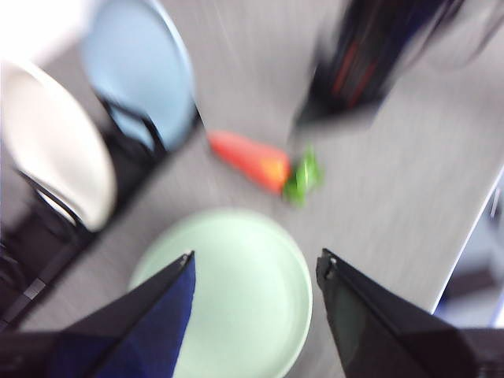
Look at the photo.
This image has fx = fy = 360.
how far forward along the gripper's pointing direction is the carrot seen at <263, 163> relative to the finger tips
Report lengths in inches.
about 12.7 in
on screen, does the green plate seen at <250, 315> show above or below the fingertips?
below
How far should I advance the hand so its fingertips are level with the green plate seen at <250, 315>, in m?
about 0.200 m
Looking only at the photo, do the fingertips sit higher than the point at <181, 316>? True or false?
true
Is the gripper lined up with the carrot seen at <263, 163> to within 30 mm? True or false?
false
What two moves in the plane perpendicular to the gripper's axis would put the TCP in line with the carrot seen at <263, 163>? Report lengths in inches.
0.3 in to the right, then 2.2 in down
